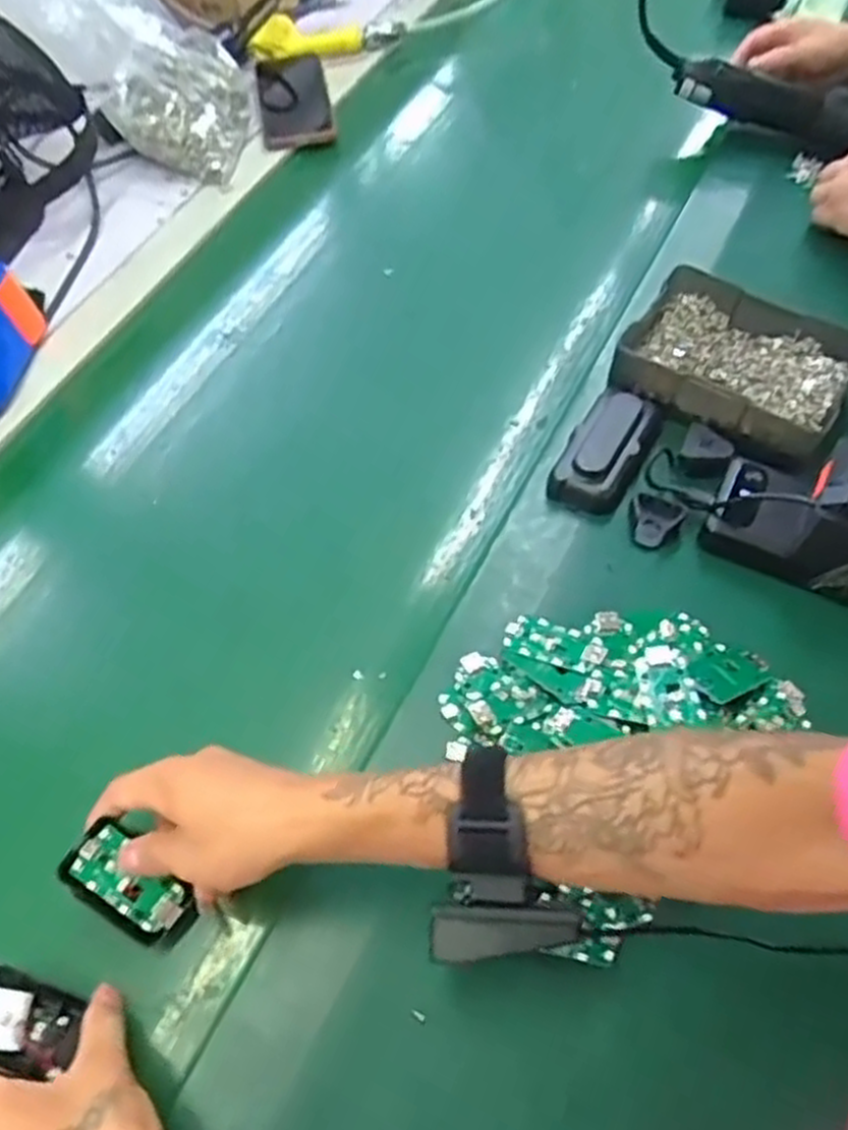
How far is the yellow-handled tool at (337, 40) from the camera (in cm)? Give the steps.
Edge pixels: (251, 37), (401, 37)
Physical size parallel to the image plane ~ 17.3 cm
Apparent size = 401 - 251 = 150 px
Focal length ~ 810 px
Depth = focal length * physical size / apparent size = 810 * 17.3 / 150 = 93.4 cm
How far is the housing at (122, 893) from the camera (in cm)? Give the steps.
Edge pixels: (82, 835), (182, 935)
Physical size parallel to the image plane ~ 7.9 cm
Apparent size = sqrt((182 - 82)**2 + (935 - 835)**2) = 141 px
Depth = focal length * physical size / apparent size = 810 * 7.9 / 141 = 45.4 cm
